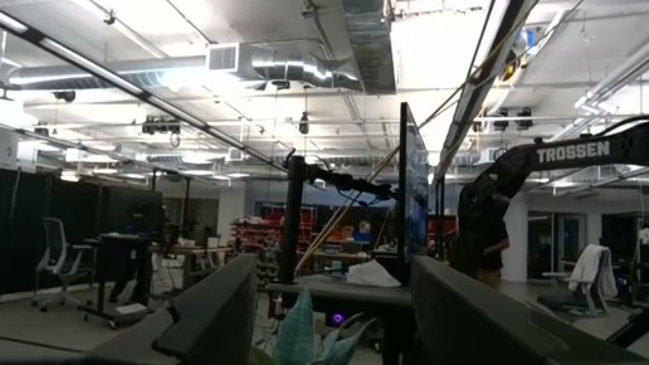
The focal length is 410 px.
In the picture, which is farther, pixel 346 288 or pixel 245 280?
pixel 346 288

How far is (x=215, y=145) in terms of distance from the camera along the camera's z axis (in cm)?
543.2

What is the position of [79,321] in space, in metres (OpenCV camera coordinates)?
(-2.235, 1.267, 3.499)

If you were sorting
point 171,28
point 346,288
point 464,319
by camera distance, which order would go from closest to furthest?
1. point 464,319
2. point 346,288
3. point 171,28

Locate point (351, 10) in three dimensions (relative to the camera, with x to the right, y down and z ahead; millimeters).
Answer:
(178, -1170, 2849)

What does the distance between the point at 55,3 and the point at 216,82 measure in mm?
1422

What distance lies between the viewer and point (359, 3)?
277.8 cm

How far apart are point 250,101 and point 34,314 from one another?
3.264 m

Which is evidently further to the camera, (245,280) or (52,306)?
(52,306)

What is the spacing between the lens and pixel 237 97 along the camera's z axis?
16.467 ft

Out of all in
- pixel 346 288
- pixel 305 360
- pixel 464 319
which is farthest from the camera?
pixel 346 288

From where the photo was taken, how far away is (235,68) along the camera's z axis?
360.0cm

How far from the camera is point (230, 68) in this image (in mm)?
3604

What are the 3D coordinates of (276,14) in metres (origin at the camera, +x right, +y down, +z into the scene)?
(-0.405, -1.376, 3.383)

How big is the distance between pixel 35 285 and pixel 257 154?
2.942 meters

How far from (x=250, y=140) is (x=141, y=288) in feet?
7.761

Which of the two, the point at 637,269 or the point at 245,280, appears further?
the point at 637,269

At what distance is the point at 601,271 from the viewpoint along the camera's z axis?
3.821 meters

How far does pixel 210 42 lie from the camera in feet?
12.336

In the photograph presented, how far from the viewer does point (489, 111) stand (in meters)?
4.949

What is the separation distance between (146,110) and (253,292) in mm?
5830

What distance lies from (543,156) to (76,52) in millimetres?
4031

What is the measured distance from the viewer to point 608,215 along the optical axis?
15.598 feet
